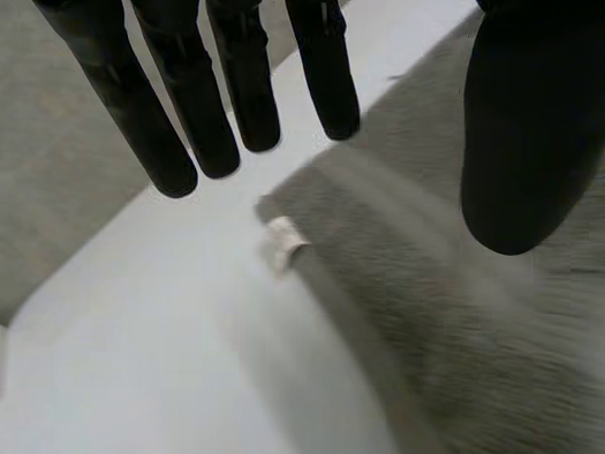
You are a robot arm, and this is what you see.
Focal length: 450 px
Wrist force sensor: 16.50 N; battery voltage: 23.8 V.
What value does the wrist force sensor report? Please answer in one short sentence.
The wrist force sensor reports 16.50 N.
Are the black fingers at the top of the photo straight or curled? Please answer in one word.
Straight
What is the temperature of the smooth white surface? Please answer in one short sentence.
The temperature of the white surface cannot be determined from the photo.
how about the spot at x=542, y=327, is it farther than 10 centimetres from the camera
yes
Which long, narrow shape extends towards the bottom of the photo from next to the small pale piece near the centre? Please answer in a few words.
A grey strip
